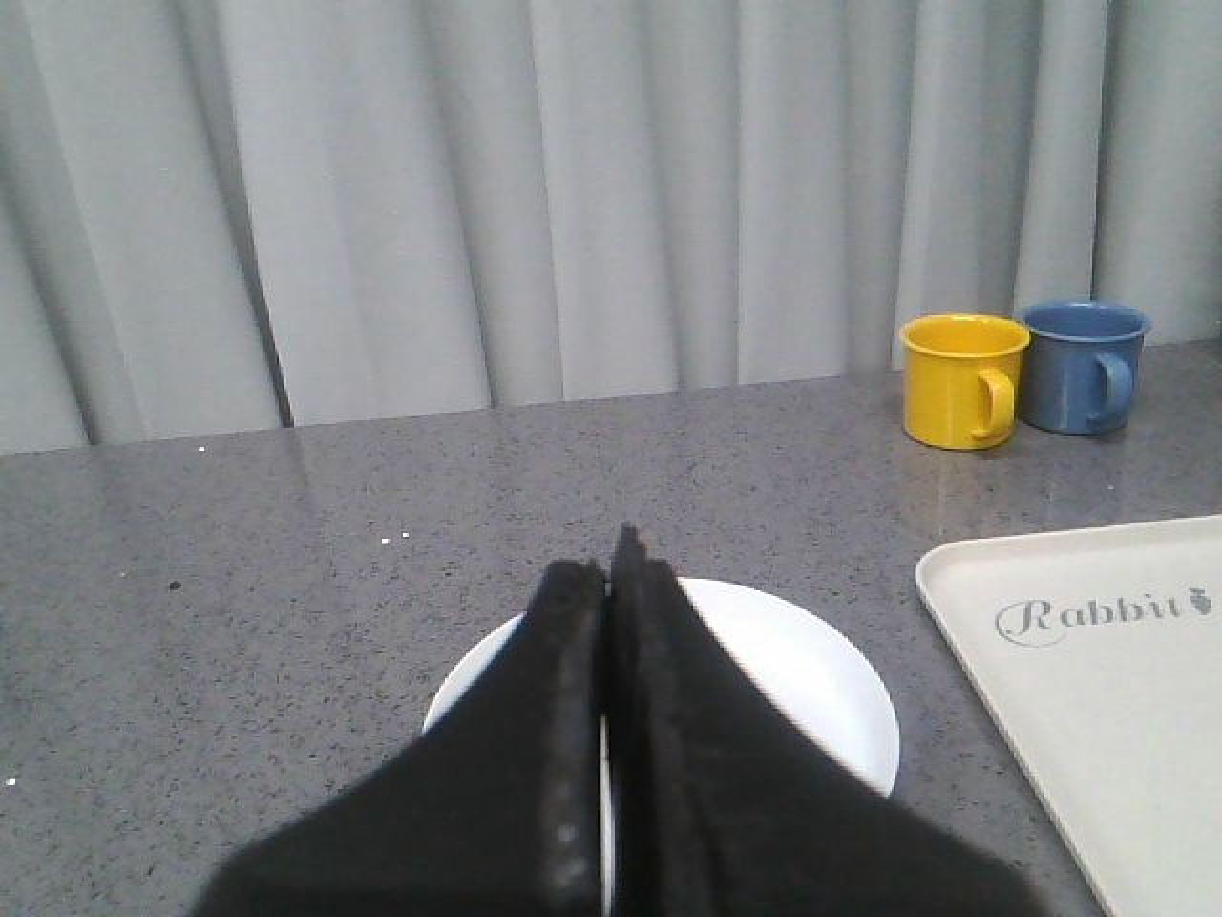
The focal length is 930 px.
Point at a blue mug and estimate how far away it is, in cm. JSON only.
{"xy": [1079, 363], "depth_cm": 58.2}
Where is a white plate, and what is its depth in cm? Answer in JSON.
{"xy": [799, 660], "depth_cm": 41.2}
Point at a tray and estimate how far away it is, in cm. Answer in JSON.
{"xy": [1083, 635], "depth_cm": 42.1}
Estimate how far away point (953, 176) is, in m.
0.673
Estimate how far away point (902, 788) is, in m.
0.356
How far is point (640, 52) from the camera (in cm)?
62.9
